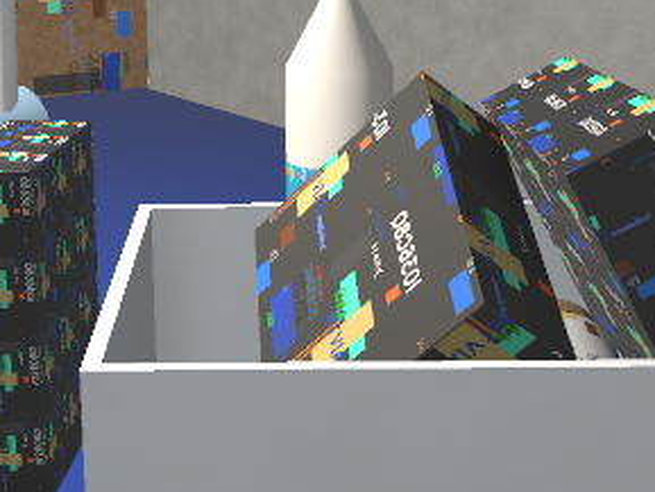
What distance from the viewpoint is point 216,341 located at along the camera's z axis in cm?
87.8

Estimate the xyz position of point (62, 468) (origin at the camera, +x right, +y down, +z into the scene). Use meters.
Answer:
(-0.174, 0.145, 0.837)

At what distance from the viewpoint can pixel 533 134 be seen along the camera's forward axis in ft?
2.226

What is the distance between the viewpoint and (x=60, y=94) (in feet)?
7.635

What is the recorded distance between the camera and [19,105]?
3.745 ft

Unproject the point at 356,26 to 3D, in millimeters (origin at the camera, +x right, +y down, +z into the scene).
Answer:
(23, -175, 1016)

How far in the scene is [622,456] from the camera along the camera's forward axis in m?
0.594

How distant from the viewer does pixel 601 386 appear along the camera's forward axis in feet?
1.916

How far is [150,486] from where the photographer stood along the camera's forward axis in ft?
1.924

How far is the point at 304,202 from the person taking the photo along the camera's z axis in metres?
0.780

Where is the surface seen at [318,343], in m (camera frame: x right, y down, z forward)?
(-0.006, 0.051, 0.685)

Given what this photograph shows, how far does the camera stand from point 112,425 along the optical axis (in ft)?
1.894
